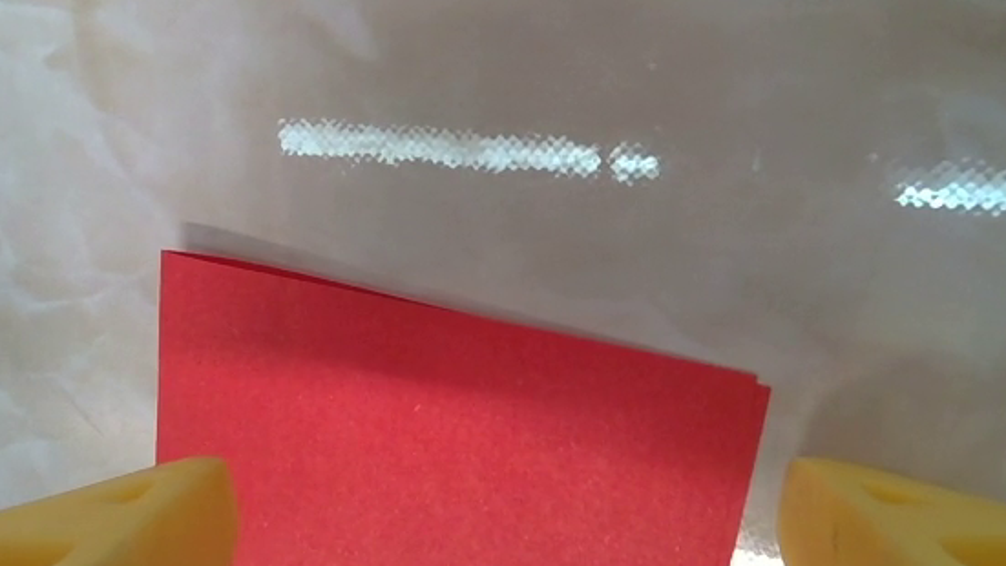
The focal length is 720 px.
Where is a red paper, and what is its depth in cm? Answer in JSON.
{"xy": [464, 482], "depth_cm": 11.1}
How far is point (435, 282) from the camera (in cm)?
10.8
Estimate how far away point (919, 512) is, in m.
0.073
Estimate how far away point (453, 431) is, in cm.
11.0
